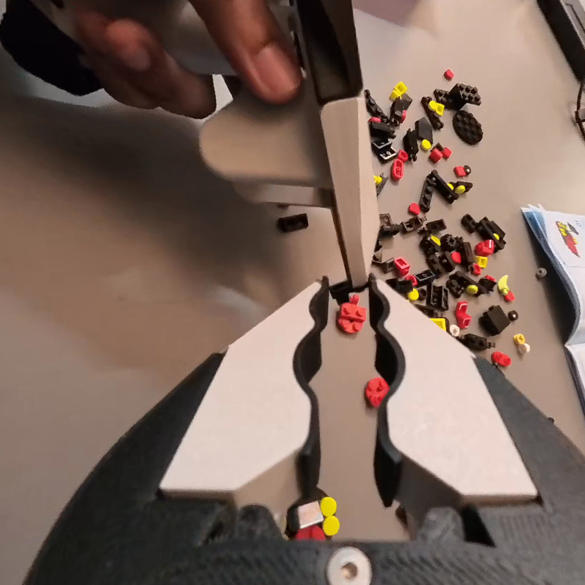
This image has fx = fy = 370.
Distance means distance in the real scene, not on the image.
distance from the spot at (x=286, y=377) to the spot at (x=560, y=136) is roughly 45.2 centimeters
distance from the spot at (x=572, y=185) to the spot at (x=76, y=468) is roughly 46.1 centimeters
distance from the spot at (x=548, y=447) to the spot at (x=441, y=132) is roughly 30.1 centimeters
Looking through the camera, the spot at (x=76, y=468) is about 15.6 centimeters away.
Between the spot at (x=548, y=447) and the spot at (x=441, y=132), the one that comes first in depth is the spot at (x=548, y=447).
